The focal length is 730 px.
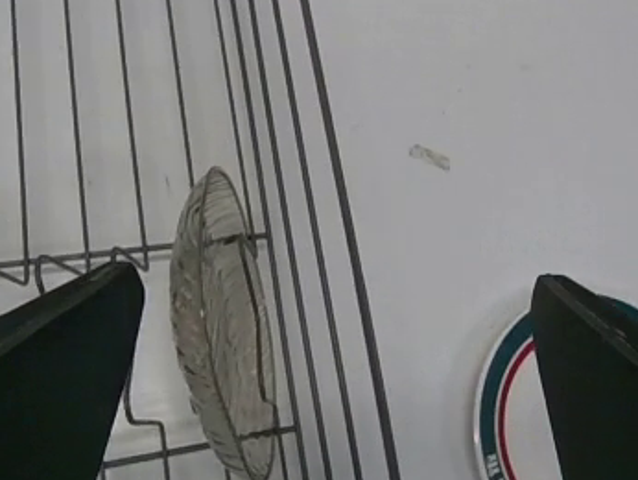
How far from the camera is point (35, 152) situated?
429mm

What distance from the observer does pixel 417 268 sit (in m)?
0.466

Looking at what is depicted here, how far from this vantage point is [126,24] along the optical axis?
46.5 cm

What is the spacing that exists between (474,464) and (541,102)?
10.30 inches

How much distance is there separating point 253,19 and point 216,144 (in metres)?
0.096

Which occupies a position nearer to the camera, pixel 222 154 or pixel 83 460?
pixel 83 460

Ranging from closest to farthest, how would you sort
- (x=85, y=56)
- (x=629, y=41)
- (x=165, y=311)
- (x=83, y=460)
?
1. (x=83, y=460)
2. (x=165, y=311)
3. (x=85, y=56)
4. (x=629, y=41)

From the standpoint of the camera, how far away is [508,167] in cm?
50.2

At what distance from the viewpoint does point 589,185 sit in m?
0.515

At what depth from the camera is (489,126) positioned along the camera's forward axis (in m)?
0.508

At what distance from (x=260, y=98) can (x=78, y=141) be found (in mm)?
116

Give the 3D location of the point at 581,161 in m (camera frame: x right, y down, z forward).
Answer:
(0.193, -0.058, 0.519)

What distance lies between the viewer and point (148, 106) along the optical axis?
453mm

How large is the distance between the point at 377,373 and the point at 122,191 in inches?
7.33

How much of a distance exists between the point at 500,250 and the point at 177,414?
0.757ft

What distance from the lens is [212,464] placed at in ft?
1.327

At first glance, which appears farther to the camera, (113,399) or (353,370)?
(353,370)

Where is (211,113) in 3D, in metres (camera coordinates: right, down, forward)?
(-0.068, -0.081, 0.462)

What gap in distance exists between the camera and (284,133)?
18.52 inches

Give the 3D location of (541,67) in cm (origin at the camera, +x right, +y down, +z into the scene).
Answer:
(16.9, -13.1, 53.4)

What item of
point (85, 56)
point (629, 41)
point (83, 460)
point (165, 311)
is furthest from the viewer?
point (629, 41)

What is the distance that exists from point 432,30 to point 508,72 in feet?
0.212

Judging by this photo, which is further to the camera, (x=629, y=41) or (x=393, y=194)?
(x=629, y=41)
